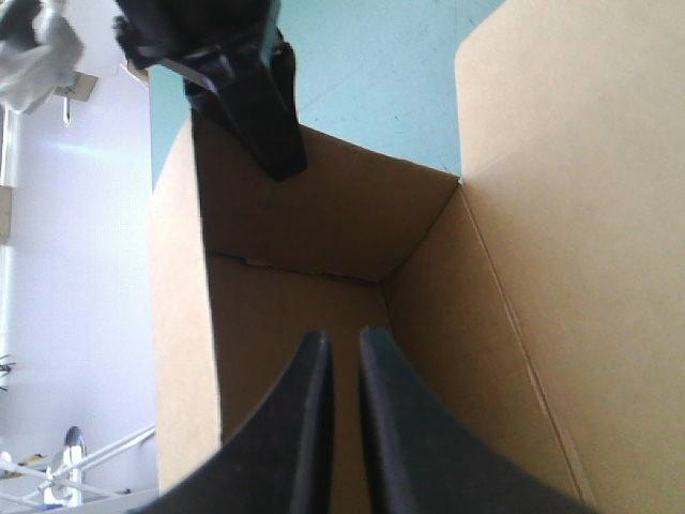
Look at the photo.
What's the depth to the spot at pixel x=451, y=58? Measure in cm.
36.3 cm
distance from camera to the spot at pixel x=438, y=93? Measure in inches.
14.3 in
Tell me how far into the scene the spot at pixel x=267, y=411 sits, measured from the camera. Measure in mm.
83 mm
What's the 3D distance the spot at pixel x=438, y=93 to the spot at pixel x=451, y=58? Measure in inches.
1.0 in
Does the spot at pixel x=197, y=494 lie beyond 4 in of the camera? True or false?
false
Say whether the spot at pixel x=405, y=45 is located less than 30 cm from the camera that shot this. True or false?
false
